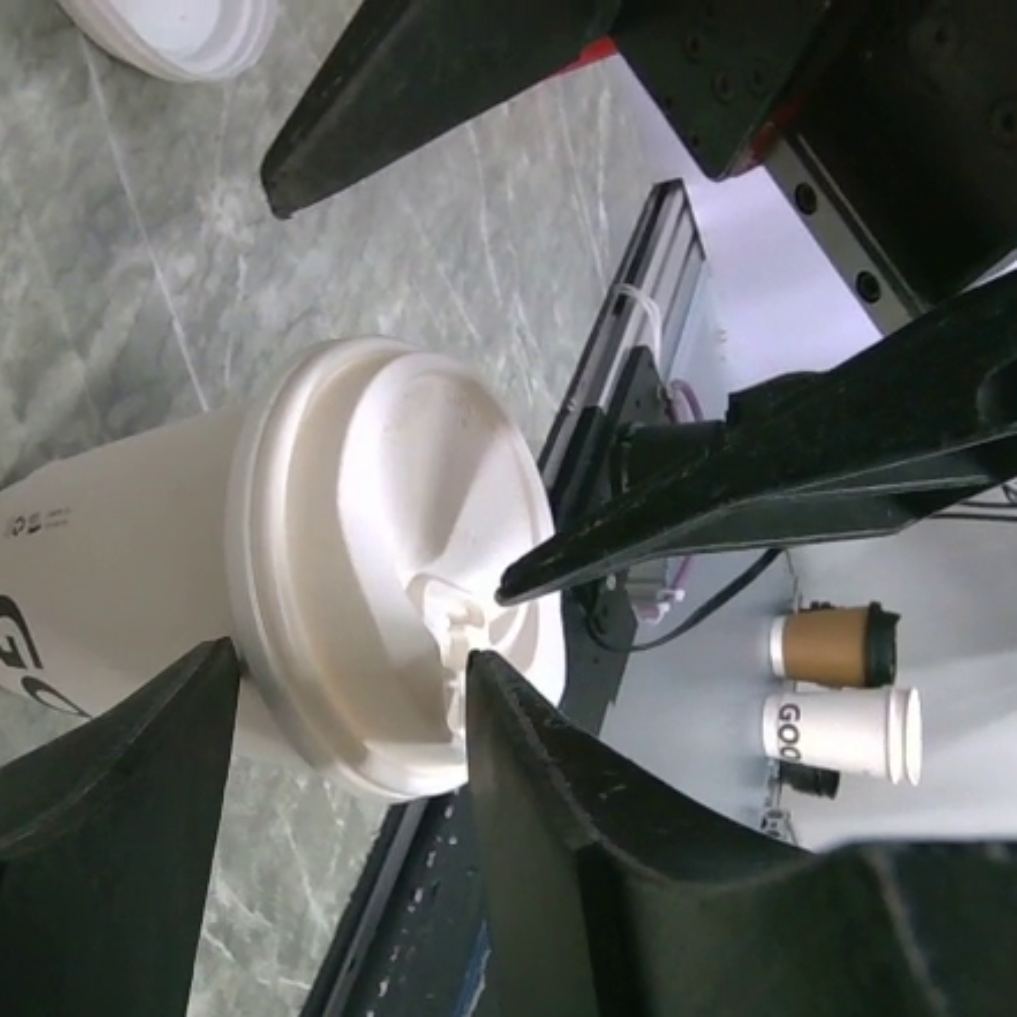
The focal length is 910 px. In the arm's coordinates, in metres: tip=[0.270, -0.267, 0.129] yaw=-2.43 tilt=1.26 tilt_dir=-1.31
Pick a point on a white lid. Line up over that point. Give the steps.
White lid: pixel (383, 490)
Where the gripper would land: (348, 666)
Error right in the image: about 0.003 m
Error up in the image: about 0.030 m
Image right, in the arm's axes = (cos(yaw), sin(yaw)) = (cos(-2.43), sin(-2.43)) = (-0.757, -0.653)
Image up, in the arm's axes = (-sin(yaw), cos(yaw)) = (0.653, -0.757)
Move = error right * image right + error up * image up = 0.003 * (-0.757, -0.653) + 0.030 * (0.653, -0.757) = (0.017, -0.025) m
Goal = tip + move = (0.270, -0.267) + (0.017, -0.025) = (0.287, -0.292) m
Distance to move = sqrt(0.017^2 + (-0.025)^2) = 0.030 m
Already lined up (within 0.02 m)? 0.030 >= 0.02, so no
